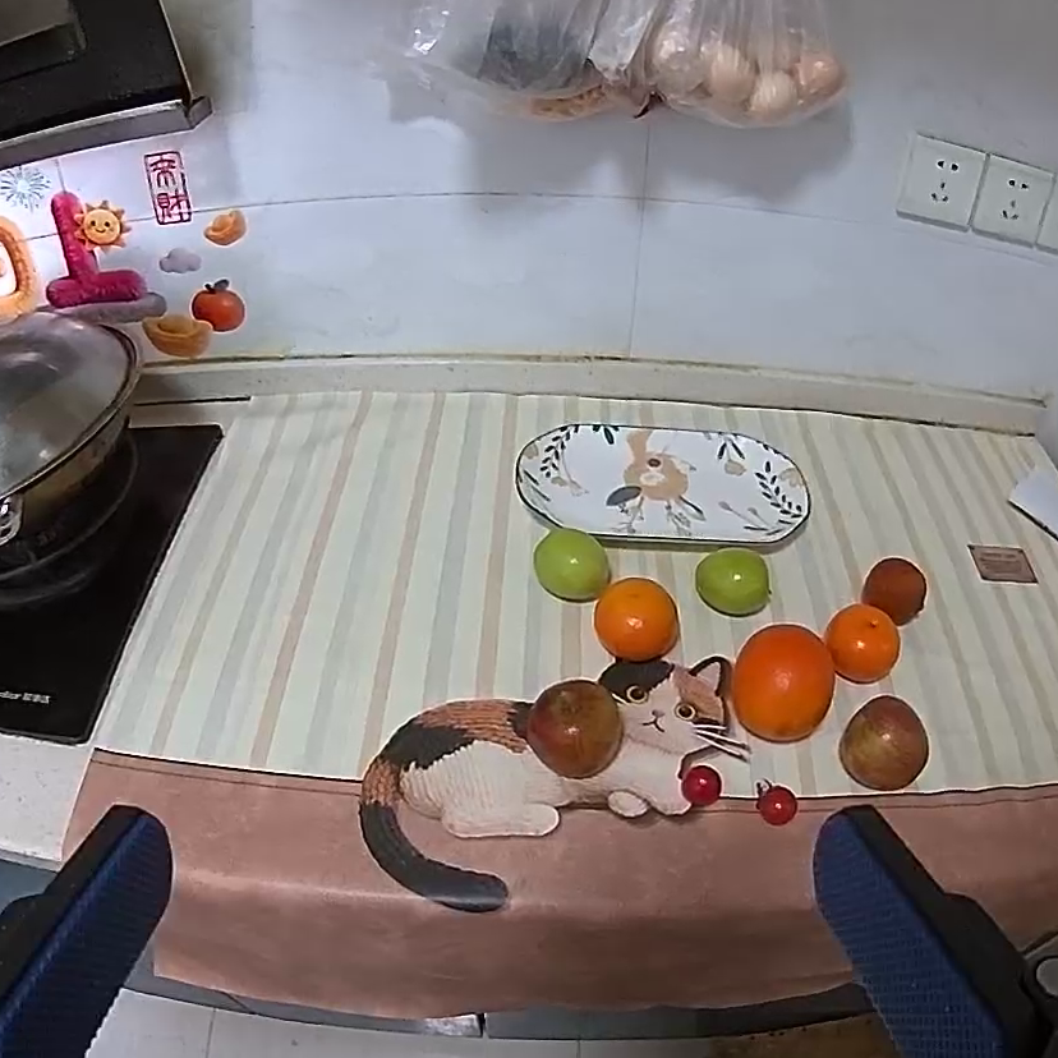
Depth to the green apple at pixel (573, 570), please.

0.626 meters

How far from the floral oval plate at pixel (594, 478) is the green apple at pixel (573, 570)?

0.152 meters

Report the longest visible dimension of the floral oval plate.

0.284 meters

